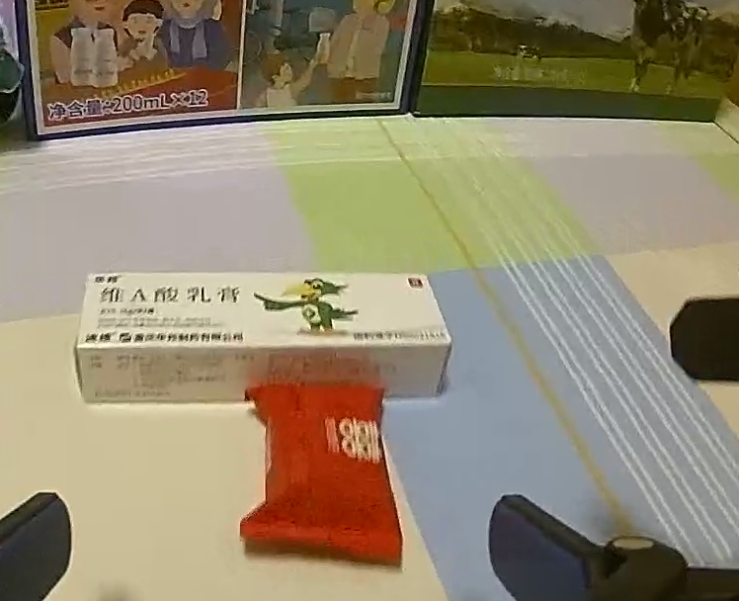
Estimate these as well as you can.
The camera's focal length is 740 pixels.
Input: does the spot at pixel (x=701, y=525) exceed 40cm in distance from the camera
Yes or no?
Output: No
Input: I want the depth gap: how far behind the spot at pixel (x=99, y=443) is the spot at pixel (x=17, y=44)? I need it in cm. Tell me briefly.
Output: The gap is 12.2cm.
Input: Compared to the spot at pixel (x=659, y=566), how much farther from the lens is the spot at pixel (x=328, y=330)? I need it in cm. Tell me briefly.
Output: The gap is 16.6cm.
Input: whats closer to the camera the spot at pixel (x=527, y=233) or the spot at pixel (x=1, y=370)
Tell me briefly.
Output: It's the spot at pixel (x=1, y=370).
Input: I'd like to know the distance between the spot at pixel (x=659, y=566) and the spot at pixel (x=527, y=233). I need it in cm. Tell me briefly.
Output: About 29.0cm, straight-line.
